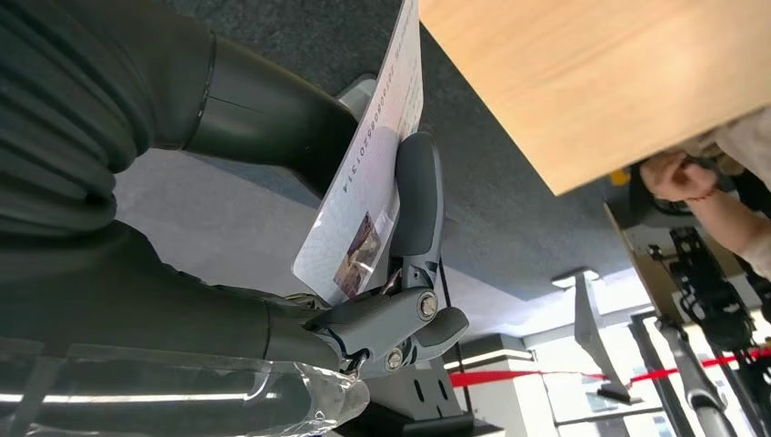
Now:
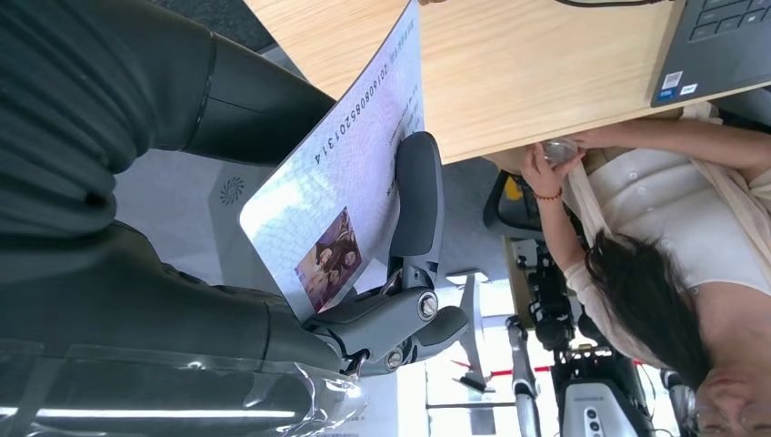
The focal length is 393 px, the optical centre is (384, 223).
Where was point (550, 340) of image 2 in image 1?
[728, 339]
